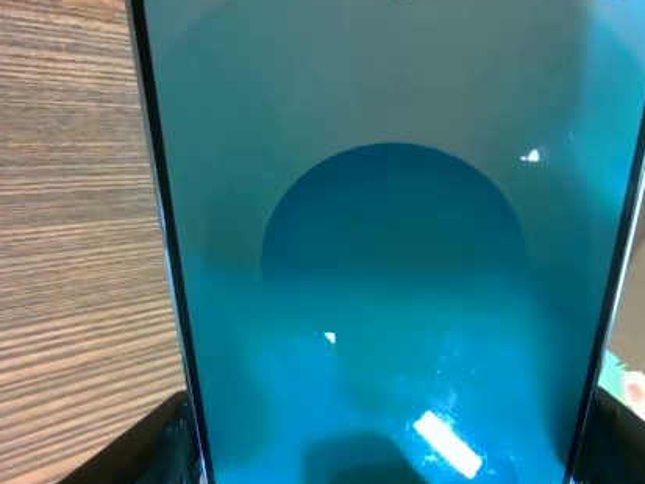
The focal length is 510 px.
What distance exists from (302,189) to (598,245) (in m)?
0.047

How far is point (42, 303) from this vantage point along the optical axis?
0.215 metres

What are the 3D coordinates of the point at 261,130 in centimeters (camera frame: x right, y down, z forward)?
(-0.9, -1.6, 7.6)

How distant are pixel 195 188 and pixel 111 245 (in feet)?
0.501

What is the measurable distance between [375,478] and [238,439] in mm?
27

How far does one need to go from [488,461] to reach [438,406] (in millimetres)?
16

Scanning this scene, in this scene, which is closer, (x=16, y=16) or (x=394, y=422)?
(x=394, y=422)

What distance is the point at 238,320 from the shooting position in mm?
88

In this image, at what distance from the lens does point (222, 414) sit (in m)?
0.094

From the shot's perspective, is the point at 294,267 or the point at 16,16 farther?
the point at 16,16

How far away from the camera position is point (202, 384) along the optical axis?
9.3 cm

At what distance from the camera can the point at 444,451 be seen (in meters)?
0.093

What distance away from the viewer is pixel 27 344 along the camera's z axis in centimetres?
22.2

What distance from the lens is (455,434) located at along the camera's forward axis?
91 mm

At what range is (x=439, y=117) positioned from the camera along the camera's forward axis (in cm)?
7.2

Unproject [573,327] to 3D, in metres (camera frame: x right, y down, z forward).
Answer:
(0.042, 0.014, 0.080)

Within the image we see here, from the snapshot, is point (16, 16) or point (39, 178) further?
point (39, 178)
